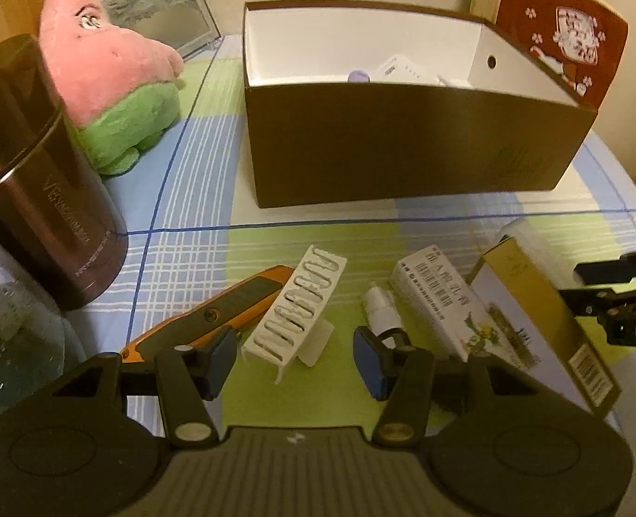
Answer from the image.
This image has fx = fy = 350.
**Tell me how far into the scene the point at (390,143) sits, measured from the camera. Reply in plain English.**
10.1 inches.

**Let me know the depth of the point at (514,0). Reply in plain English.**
Maybe 12.9 inches.

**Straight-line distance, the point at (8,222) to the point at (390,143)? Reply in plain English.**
Roughly 10.8 inches in a straight line.

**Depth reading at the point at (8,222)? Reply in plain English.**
Depth: 5.7 inches.

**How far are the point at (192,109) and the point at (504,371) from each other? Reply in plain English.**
My estimate is 16.8 inches.

